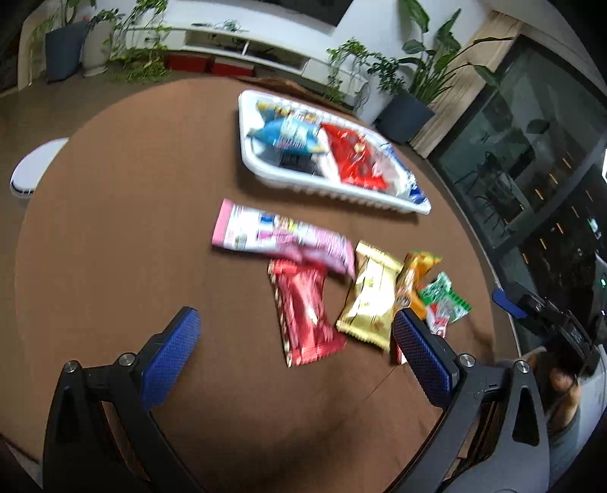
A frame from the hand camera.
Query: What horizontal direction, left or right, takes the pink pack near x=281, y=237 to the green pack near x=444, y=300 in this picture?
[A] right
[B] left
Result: [A]
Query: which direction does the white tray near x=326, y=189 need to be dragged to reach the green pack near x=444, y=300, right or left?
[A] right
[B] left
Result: [A]
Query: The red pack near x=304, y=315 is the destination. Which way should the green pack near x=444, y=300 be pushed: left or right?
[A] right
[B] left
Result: [B]
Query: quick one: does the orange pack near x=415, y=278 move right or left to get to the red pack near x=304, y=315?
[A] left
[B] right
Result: [A]
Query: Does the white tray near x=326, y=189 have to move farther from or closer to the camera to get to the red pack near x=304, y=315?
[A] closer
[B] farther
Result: [A]
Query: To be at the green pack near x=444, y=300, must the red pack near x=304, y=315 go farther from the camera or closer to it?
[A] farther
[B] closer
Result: [A]
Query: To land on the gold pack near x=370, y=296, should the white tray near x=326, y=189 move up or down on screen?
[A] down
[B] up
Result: [A]
